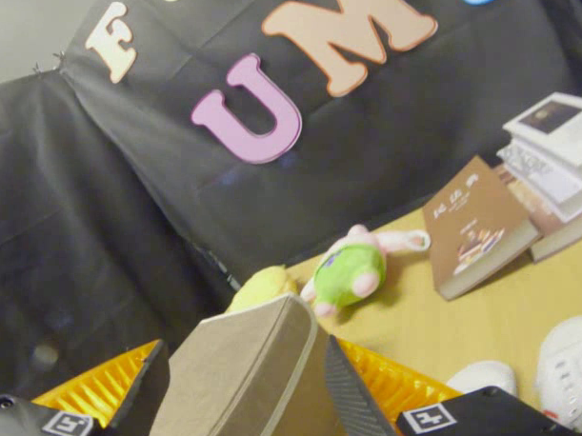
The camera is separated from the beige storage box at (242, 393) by 0.23 m.
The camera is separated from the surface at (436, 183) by 0.76 m.
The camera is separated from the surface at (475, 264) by 0.36 m.
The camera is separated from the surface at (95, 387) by 0.08 m.
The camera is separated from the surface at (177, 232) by 1.07 m.
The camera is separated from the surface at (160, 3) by 0.72 m.
